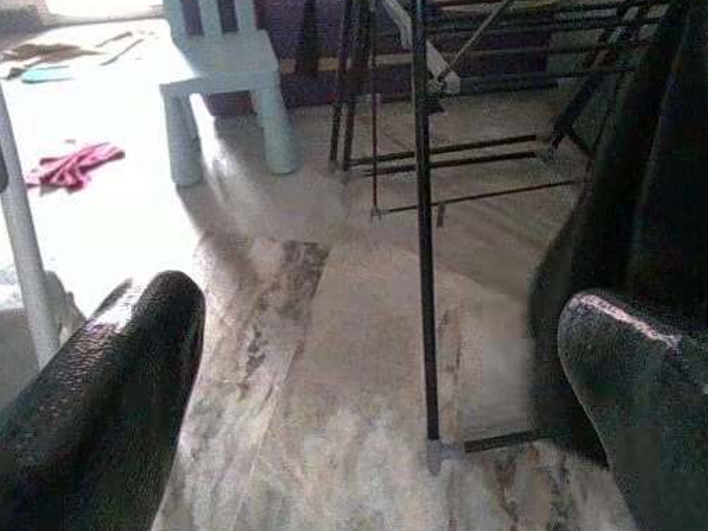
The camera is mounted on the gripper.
For point x=389, y=466 versus point x=689, y=460, the deeper object is point x=389, y=466.
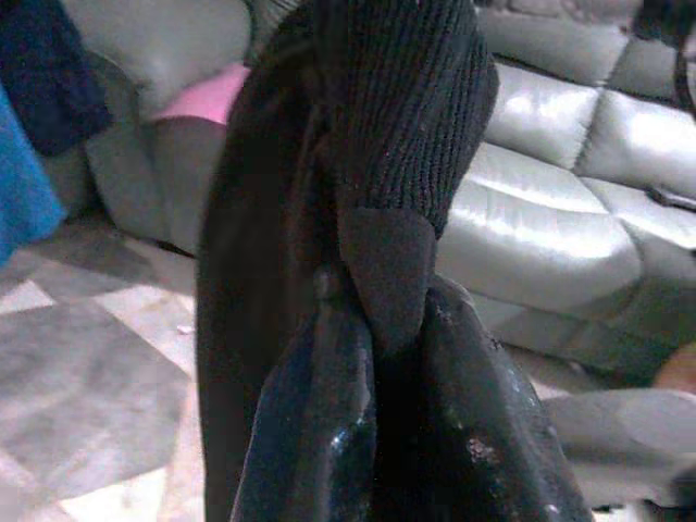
For point x=40, y=491 versus point x=77, y=332, the deeper object is point x=77, y=332.
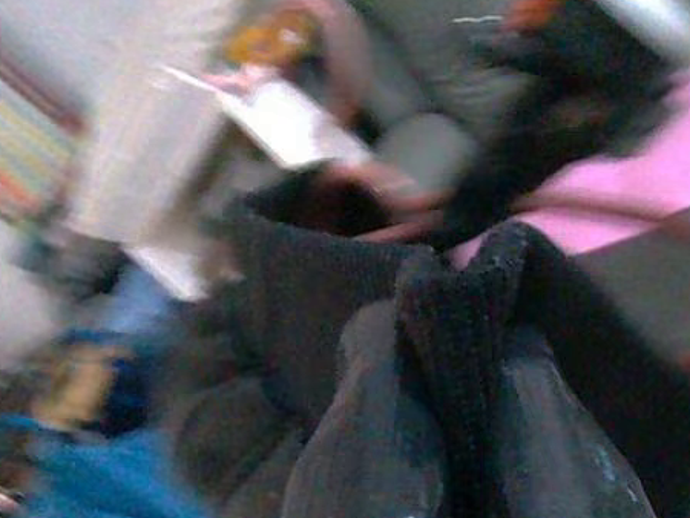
For point x=436, y=347 versus point x=663, y=95, the deeper object is point x=663, y=95.
